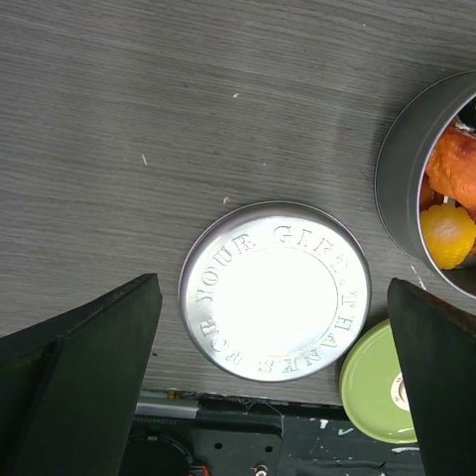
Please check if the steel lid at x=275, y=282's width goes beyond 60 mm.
Yes

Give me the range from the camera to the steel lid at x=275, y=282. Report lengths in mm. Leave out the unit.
259

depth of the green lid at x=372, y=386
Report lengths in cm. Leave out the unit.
29.5

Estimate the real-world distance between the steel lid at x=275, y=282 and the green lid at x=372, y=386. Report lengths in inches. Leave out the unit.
4.6

